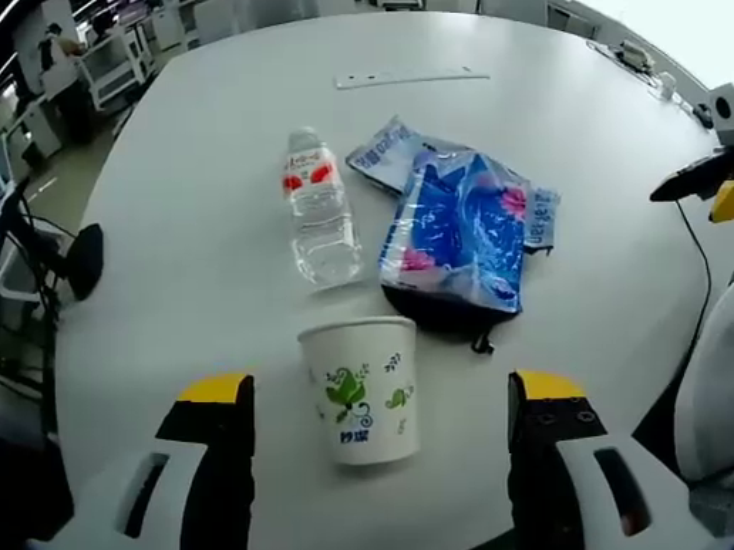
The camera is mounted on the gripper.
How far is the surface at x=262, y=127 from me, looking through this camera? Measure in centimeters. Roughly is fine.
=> About 36 centimeters from the camera.
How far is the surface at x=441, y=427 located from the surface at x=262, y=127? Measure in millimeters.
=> roughly 403 millimeters
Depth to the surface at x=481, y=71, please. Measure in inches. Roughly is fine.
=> Approximately 18 inches.
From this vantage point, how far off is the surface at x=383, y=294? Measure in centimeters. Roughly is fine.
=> It's about 24 centimeters away.
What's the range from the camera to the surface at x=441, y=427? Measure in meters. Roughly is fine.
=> I'd estimate 0.19 meters.
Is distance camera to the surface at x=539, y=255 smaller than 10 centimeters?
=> No
